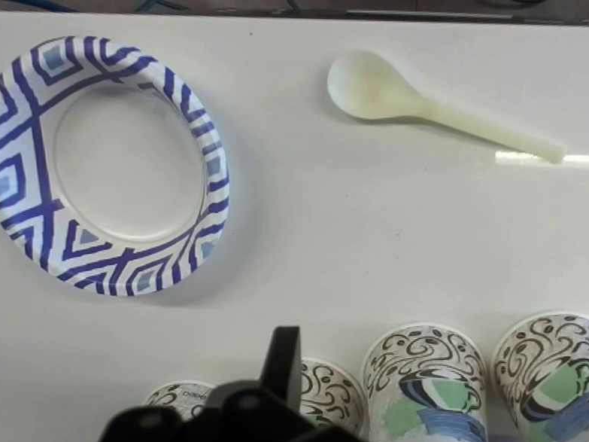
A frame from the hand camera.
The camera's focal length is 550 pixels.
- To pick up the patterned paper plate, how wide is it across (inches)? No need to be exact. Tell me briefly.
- Measured across, the patterned paper plate comes to 6 inches.
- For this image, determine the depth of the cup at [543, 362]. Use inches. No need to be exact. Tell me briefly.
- The depth at the cup at [543, 362] is 13 inches.
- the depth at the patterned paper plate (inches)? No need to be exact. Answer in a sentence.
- The camera is separated from the patterned paper plate by 13 inches.
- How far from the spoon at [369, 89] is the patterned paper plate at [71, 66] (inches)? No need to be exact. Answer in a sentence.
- The straight-line distance between the patterned paper plate at [71, 66] and the spoon at [369, 89] is 7 inches.
